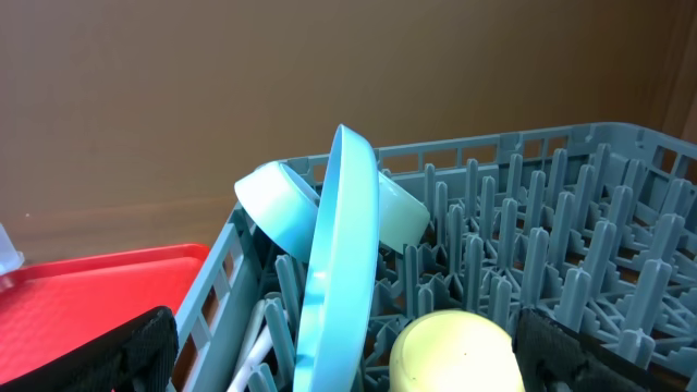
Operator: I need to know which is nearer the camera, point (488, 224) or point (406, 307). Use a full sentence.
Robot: Measured from the camera, the closer of point (488, 224) and point (406, 307) is point (406, 307).
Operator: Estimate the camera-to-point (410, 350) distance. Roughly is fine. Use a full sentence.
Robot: Point (410, 350) appears at a camera distance of 6 inches.
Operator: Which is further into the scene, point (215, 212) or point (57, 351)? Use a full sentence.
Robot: Between point (57, 351) and point (215, 212), the one that lies farther from the camera is point (215, 212).
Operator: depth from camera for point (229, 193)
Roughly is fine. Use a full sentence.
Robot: Point (229, 193) has a depth from the camera of 25 inches.
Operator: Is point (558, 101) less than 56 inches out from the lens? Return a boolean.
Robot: true
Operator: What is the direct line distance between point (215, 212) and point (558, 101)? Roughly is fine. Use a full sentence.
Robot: The distance from point (215, 212) to point (558, 101) is 23 inches.
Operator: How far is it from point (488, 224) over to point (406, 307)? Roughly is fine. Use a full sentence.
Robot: The estimated distance from point (406, 307) to point (488, 224) is 6 inches.
